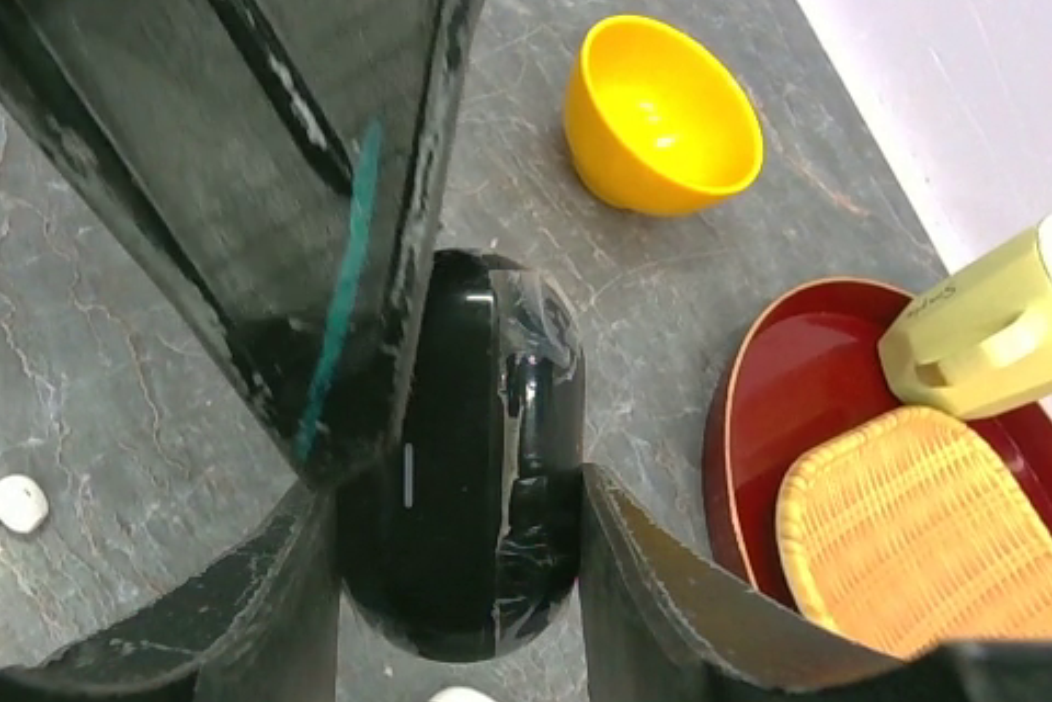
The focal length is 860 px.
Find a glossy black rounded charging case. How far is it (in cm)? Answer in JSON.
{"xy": [461, 529], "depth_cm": 12.9}
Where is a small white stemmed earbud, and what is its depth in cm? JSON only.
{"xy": [12, 503], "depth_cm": 26.3}
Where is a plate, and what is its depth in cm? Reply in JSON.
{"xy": [805, 382], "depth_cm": 46.7}
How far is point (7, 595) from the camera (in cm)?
26.0
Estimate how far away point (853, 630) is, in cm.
38.1
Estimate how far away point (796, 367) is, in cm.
46.8
